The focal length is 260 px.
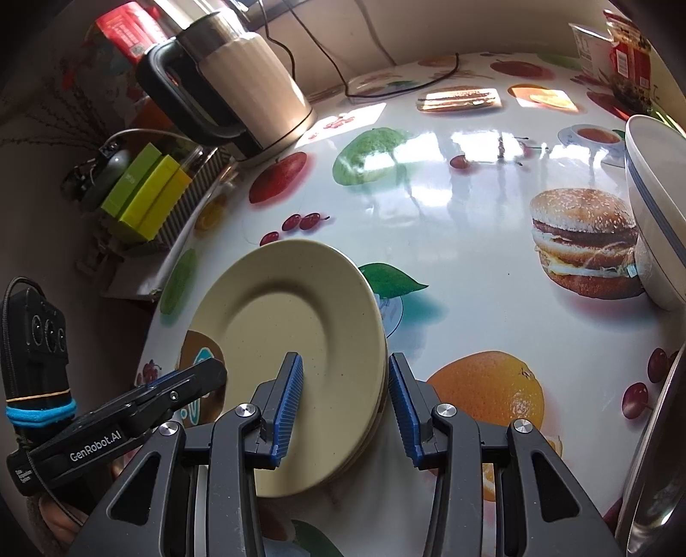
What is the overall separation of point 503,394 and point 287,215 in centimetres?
21.6

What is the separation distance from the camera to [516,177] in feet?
0.46

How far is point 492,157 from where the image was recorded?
0.518ft

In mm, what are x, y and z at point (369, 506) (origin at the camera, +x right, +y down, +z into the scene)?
(14, 107, 99)

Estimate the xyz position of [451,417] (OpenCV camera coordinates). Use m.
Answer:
(0.035, 0.040, 0.072)

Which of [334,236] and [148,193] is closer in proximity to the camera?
[334,236]

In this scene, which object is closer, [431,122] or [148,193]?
[431,122]

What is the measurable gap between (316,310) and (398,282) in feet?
0.16

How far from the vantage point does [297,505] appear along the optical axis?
0.11m

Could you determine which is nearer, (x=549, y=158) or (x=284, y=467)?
(x=284, y=467)

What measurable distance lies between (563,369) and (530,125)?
205 mm

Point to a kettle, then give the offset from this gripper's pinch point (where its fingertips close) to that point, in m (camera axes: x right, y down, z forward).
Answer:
(240,86), offset (-0.124, -0.285, 0.100)

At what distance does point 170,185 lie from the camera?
1.218ft

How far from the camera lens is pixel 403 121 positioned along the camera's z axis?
0.23 meters

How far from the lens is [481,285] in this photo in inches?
4.94

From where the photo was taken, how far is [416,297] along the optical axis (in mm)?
140

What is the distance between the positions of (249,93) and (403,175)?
0.23 metres

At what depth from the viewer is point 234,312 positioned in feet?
0.55
